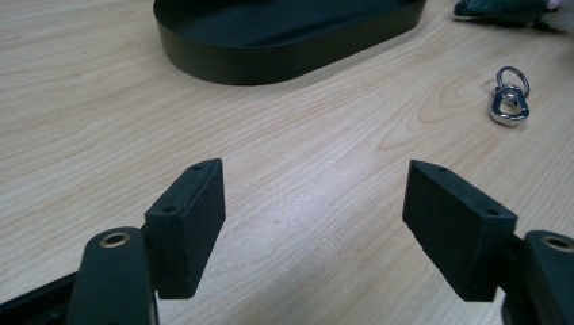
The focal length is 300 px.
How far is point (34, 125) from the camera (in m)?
0.187
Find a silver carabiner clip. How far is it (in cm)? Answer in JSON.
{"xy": [509, 92], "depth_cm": 22.4}
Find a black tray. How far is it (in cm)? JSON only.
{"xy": [224, 52], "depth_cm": 20.6}
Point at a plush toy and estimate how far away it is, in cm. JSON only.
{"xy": [501, 16], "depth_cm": 31.3}
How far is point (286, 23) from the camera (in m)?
0.295
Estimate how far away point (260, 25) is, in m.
0.291
